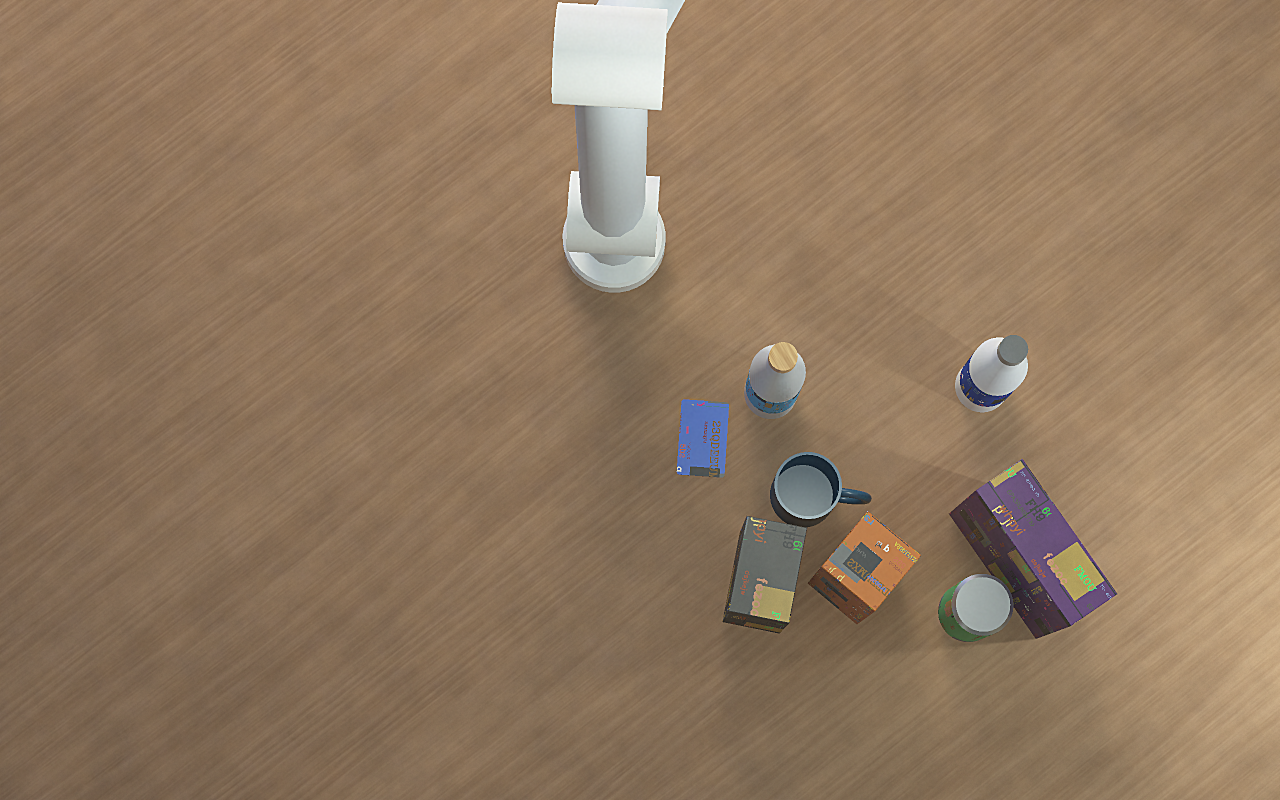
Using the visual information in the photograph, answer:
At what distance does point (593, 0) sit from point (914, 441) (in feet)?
2.079

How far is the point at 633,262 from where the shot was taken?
104.93 inches

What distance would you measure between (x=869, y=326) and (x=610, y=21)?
2.455ft

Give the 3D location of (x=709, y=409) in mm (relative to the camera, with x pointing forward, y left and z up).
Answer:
(2673, -79, -11)

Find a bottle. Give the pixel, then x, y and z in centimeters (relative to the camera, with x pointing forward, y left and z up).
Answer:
(774, 380), at (250.2, -14.2, 2.1)

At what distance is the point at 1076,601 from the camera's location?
7.960 feet

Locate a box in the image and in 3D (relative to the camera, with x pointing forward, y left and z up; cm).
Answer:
(1032, 551), at (243.5, -40.4, -15.6)

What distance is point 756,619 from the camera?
2503 mm

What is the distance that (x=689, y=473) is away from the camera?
2661 millimetres

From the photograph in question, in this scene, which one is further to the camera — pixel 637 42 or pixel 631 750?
pixel 631 750

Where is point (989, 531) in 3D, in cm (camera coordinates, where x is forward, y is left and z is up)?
(250.7, -37.1, -14.0)

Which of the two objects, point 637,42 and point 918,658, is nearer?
point 637,42

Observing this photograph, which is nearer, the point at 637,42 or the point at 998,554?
the point at 637,42

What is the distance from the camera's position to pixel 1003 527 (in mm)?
2438

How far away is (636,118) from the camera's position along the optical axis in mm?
2170

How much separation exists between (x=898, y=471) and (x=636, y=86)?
769 millimetres

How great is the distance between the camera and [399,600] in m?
2.638

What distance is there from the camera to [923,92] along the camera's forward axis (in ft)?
8.971

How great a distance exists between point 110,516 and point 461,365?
0.428 meters
